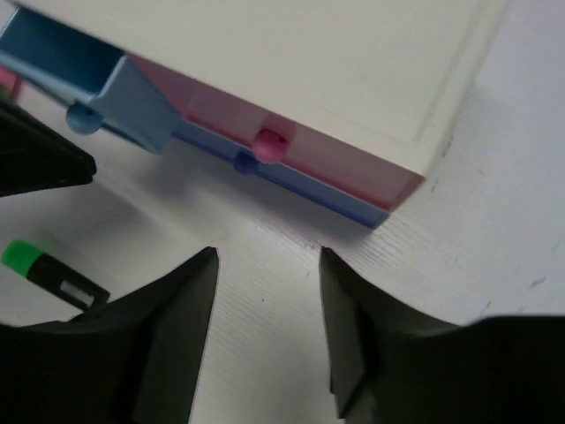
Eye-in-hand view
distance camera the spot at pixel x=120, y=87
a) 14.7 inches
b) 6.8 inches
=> b
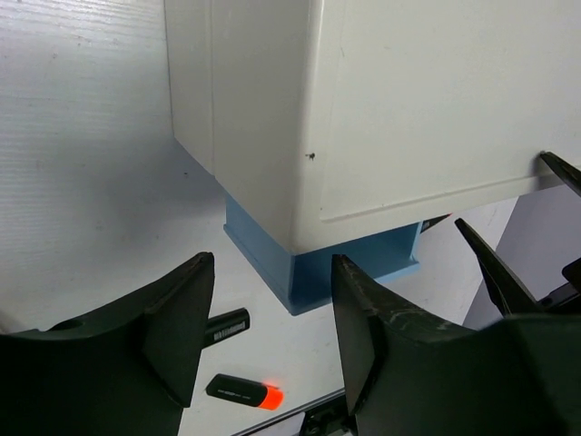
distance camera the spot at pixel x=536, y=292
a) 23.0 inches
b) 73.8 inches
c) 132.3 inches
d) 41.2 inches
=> a
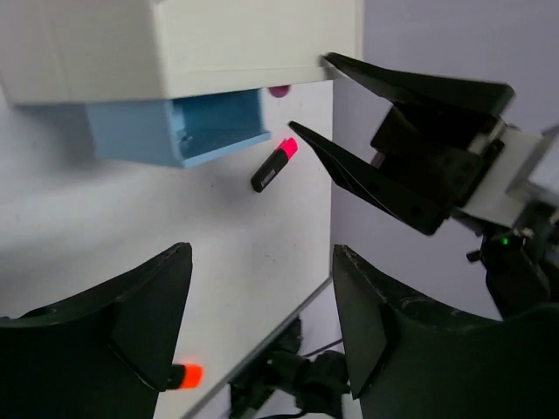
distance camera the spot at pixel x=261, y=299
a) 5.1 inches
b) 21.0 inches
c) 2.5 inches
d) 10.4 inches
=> b
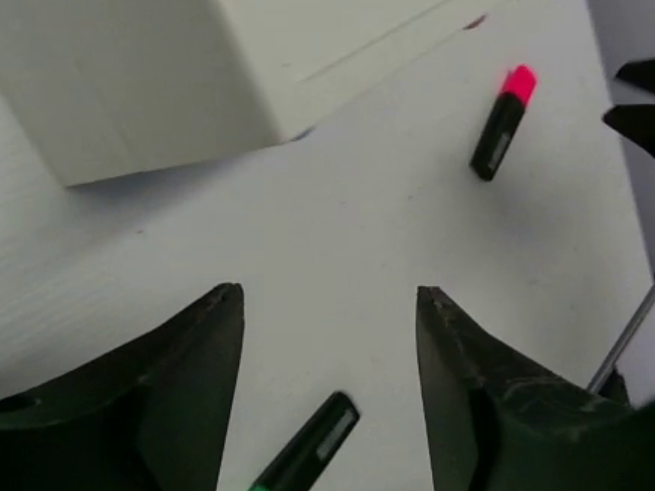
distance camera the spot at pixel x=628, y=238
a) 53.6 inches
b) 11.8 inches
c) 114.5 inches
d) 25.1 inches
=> d
